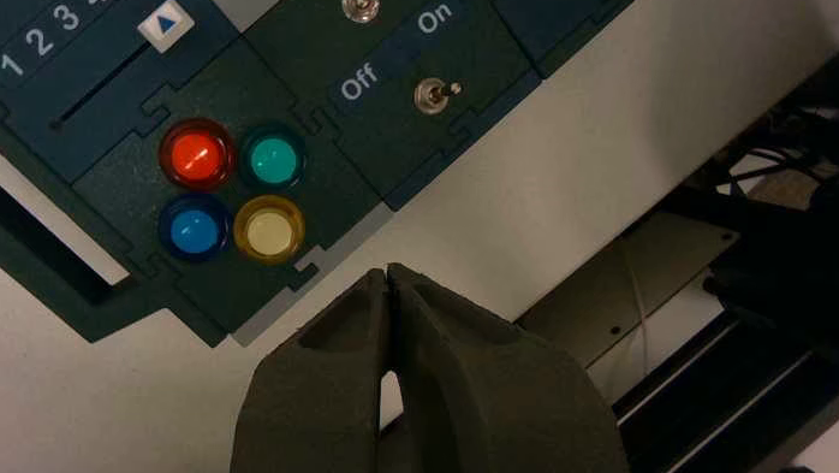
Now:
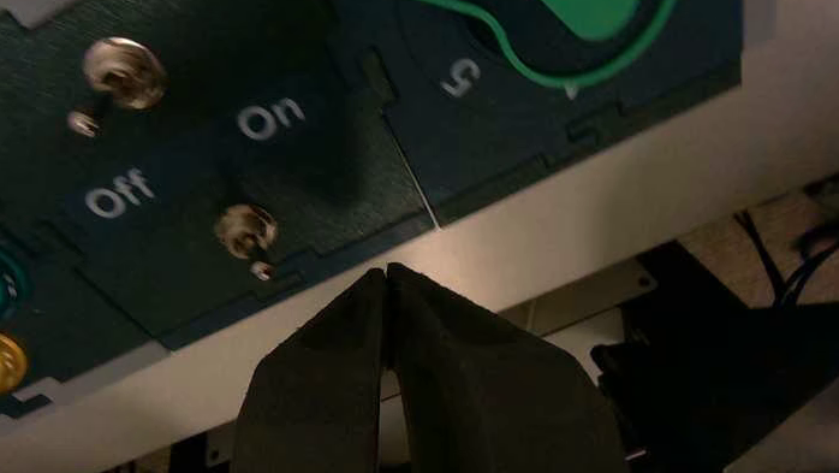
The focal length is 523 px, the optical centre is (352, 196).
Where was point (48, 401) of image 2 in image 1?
[316, 269]
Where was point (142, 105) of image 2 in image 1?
[367, 20]
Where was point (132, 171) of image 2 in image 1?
[365, 64]
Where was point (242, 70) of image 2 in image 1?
out of view
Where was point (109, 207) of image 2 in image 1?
[354, 92]
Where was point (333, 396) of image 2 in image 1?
on the gripper
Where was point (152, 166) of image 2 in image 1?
[375, 59]
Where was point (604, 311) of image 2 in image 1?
[700, 271]
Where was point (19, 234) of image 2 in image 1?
[305, 118]
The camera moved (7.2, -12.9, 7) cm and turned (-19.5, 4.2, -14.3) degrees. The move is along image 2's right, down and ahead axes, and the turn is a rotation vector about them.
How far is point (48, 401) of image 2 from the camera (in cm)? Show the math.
Match in image 1: (316, 269)
Lens distortion: small
Corrected for the turn = (316, 269) rotated by (19.5, -4.2, 14.3) degrees = (282, 74)
Disparity in y = 74 - 401 = -327 px
Pixels from centre = 74 - 196 = -122 px
Depth = (focal length * move down - pixels from centre * move ahead) / disparity = (523 * (-12.9) - (-122) * 7) / (-327) = (-6746.7 - (-854)) / (-327) = -5892.7 / (-327) = 18.0 cm
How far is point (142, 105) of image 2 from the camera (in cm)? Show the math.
Match in image 1: (367, 20)
Lens distortion: small
Corrected for the turn = (367, 20) rotated by (19.5, -4.2, 14.3) degrees = (405, -204)
Disparity in y = -204 - 105 = -309 px
Pixels from centre = -204 - 196 = -400 px
Depth = (focal length * move down - pixels from centre * move ahead) / disparity = (523 * (-12.9) - (-400) * 7) / (-309) = (-6746.7 - (-2800)) / (-309) = -3946.7 / (-309) = 12.8 cm
